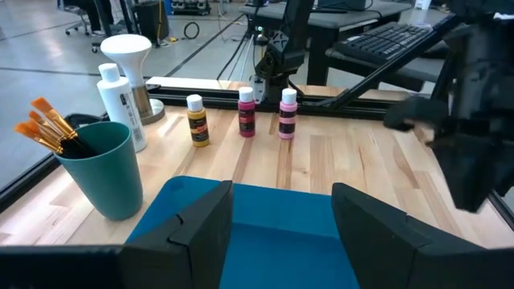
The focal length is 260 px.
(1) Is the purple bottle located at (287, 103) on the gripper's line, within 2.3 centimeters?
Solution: no
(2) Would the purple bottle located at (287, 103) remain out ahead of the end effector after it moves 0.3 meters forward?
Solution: yes
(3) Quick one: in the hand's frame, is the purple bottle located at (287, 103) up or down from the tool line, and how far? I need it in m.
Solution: 0.036 meters down
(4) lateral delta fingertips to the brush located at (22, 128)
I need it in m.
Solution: 0.258 meters to the left
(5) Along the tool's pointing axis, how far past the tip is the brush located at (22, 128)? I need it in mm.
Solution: 161 millimeters
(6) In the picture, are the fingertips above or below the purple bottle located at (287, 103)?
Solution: below
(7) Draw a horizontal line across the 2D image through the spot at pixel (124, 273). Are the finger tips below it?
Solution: no
